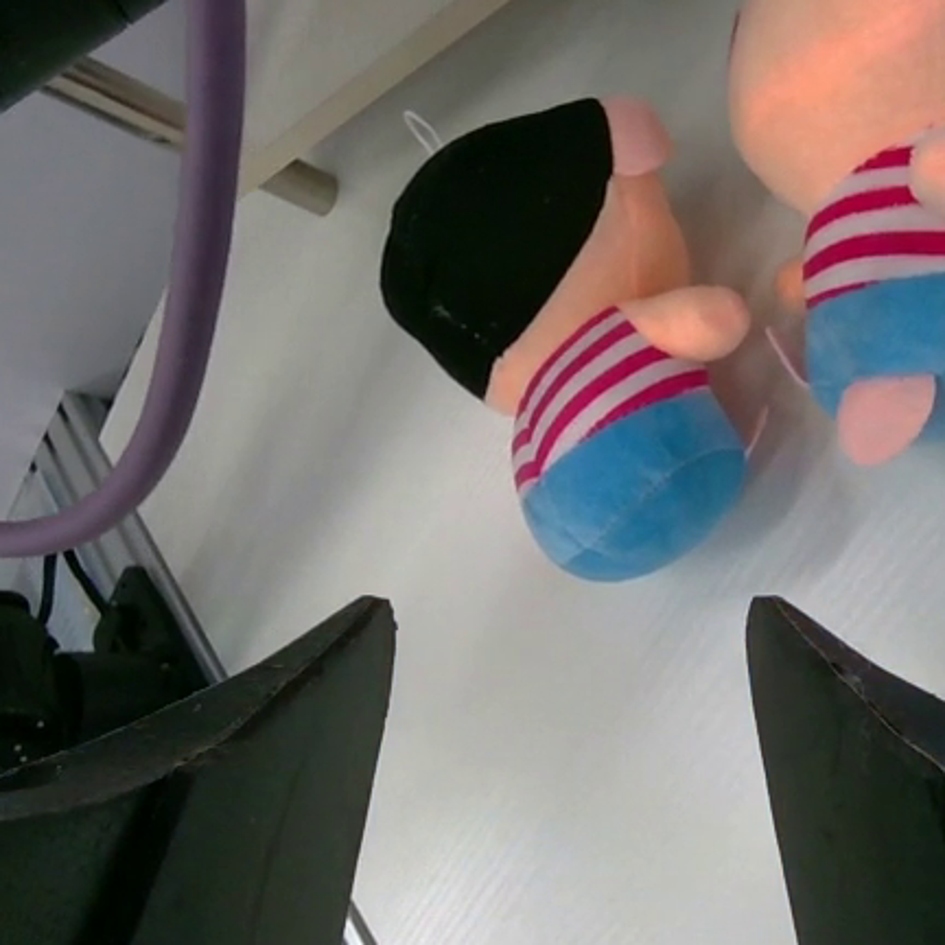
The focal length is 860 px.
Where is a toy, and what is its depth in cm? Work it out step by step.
Position in the image: (534, 261)
Edges: (483, 127), (680, 554)
Size in the image = sqrt((680 - 483)^2 + (554 - 127)^2) = 470 px
True size: about 15.6 cm
Depth = focal length * true size / size in the image = 860 * 15.6 / 470 = 28.5 cm
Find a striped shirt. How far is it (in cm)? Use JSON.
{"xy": [607, 370], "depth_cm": 27.2}
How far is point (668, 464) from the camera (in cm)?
26.5
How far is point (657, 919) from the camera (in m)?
0.316
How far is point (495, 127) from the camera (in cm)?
28.5
